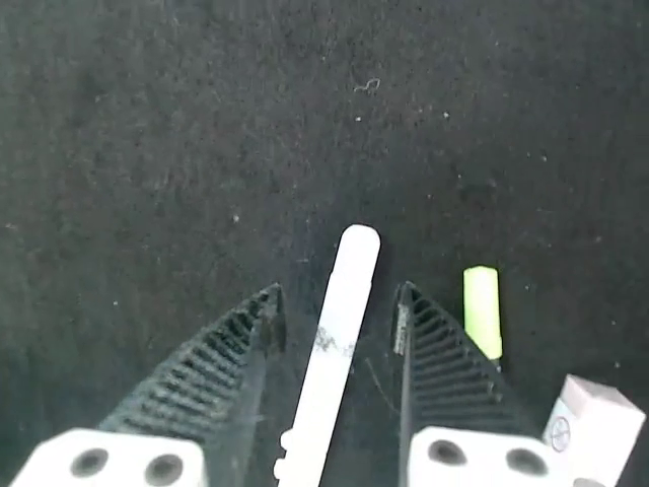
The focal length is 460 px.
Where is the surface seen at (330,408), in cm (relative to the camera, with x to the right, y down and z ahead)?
(-0.1, 5.3, 14.6)

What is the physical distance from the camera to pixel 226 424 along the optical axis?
0.311 ft

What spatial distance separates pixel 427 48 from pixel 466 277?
0.230 ft

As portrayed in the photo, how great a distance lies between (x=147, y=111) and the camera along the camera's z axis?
145 mm

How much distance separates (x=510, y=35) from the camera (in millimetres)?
135

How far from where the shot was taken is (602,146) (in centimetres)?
13.7

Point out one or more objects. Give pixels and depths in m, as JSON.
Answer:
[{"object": "white pen", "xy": [340, 326], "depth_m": 0.144}, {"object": "small white box", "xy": [590, 416], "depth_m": 0.134}, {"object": "green marker", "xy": [481, 308], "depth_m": 0.140}]

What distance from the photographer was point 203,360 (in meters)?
0.105

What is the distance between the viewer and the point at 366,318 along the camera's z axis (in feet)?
0.490

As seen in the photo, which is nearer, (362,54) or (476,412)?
(476,412)

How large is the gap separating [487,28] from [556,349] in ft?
0.331

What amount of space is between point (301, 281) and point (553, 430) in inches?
3.70

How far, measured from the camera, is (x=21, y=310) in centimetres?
15.6

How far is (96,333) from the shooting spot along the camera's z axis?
6.11 inches

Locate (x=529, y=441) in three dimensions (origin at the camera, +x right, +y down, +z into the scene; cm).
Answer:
(3.4, 3.4, 7.9)

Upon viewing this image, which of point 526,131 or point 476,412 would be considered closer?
point 476,412

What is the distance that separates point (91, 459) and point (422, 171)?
110 millimetres

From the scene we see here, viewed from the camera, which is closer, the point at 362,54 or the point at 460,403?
the point at 460,403
